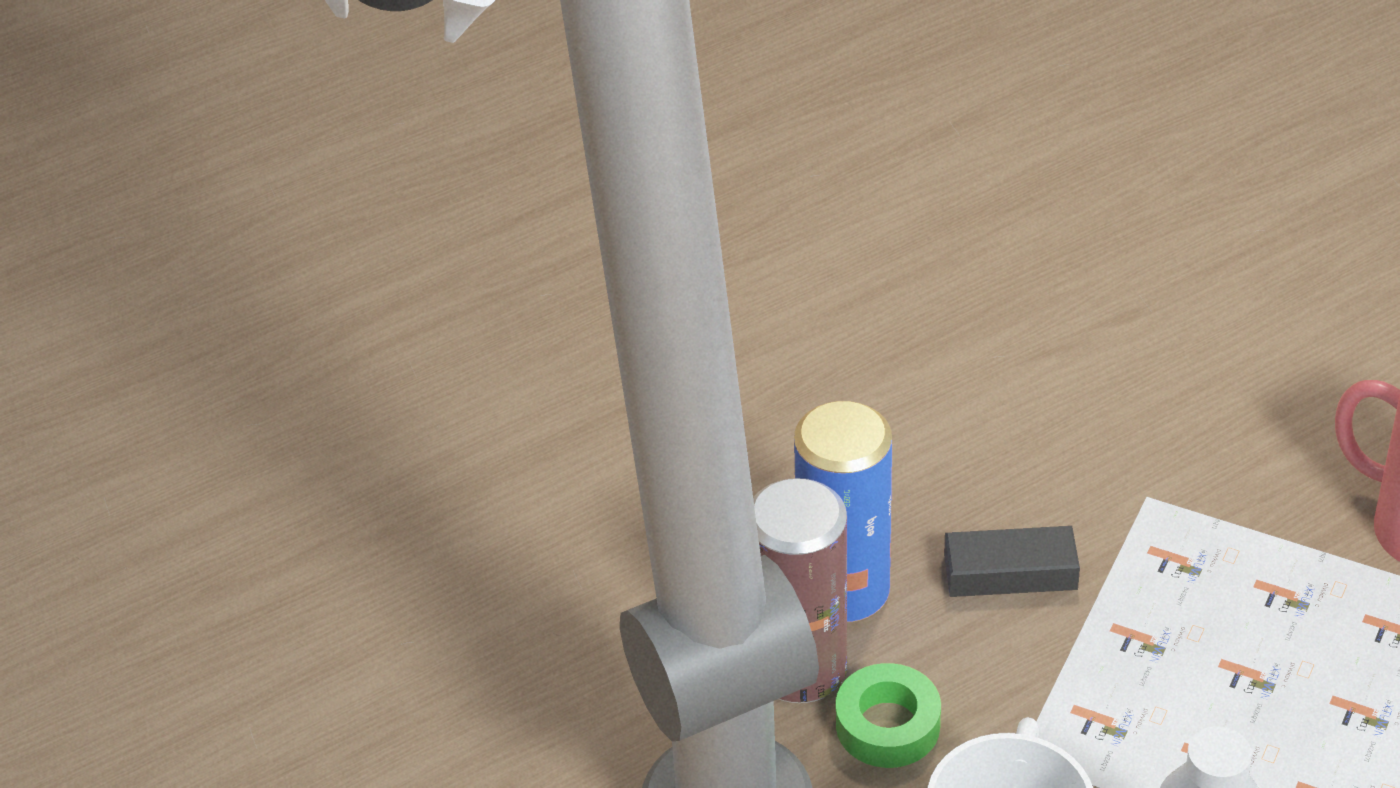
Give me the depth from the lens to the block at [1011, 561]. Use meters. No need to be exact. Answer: From where the picture was taken, the block at [1011, 561] is about 1.5 m away.
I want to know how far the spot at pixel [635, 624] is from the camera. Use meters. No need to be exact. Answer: The spot at pixel [635, 624] is at a depth of 1.3 m.
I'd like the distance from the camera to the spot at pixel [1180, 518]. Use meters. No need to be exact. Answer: The z-distance from the camera to the spot at pixel [1180, 518] is 1.6 m.
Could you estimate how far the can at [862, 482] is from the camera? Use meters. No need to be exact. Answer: The z-distance from the camera to the can at [862, 482] is 1.5 m.
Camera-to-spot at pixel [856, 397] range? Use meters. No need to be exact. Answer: The estimated depth of the spot at pixel [856, 397] from the camera is 1.7 m.
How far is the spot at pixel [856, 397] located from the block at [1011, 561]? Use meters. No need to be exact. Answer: The direct distance between the spot at pixel [856, 397] and the block at [1011, 561] works out to 0.2 m.
